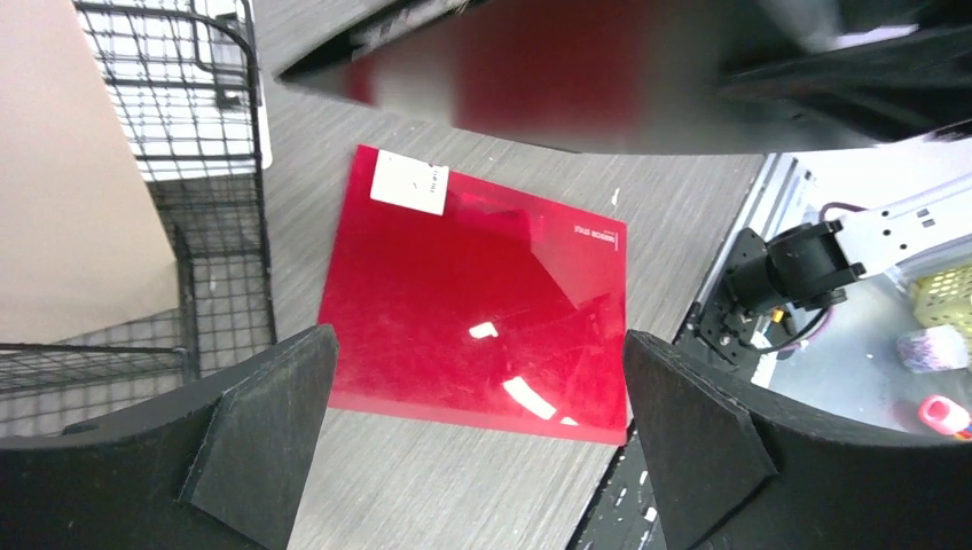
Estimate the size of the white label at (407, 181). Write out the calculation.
True span ≈ 7.1 cm
Edges: (374, 174), (445, 191)
Span in the image = √((445 − 374)² + (191 − 174)²) = 73 px
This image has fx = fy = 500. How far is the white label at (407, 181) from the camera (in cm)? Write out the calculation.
Depth = focal length × true span ÷ span in the image = 500 × 7.1 ÷ 73 = 48.6 cm
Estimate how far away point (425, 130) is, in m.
0.535
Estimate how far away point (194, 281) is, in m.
0.396
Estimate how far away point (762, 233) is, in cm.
69.1
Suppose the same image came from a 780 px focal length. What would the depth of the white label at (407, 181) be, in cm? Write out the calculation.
Depth = focal length × true span ÷ span in the image = 780 × 7.1 ÷ 73 = 75.9 cm
